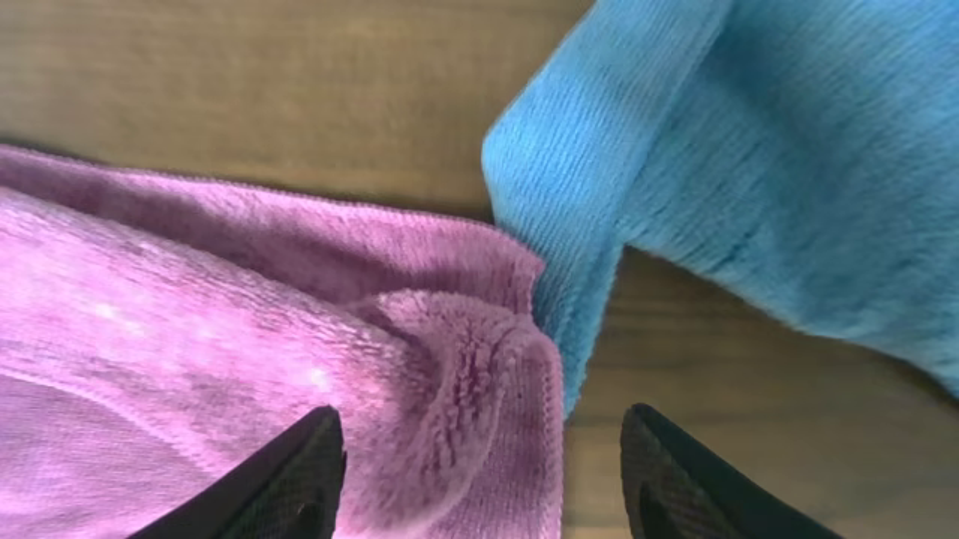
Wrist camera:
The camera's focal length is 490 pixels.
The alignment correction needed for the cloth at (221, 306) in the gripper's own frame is seven centimetres to the left and zero centimetres up.
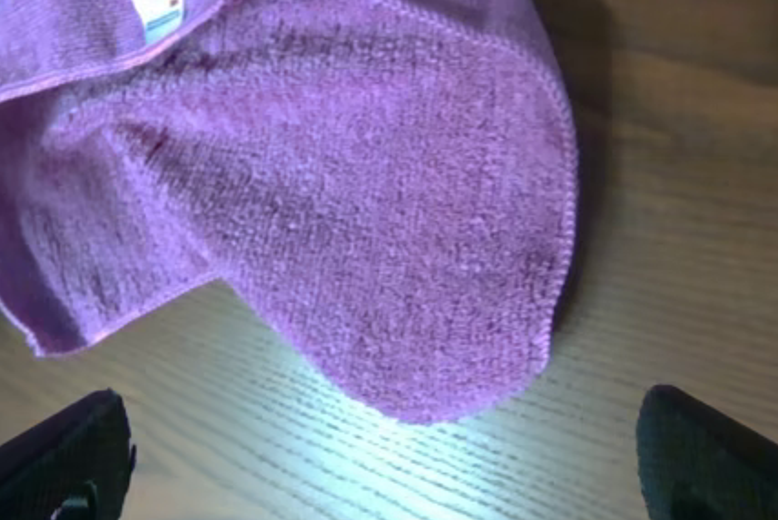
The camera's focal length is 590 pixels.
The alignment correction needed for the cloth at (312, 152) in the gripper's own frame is two centimetres to the left and zero centimetres up.
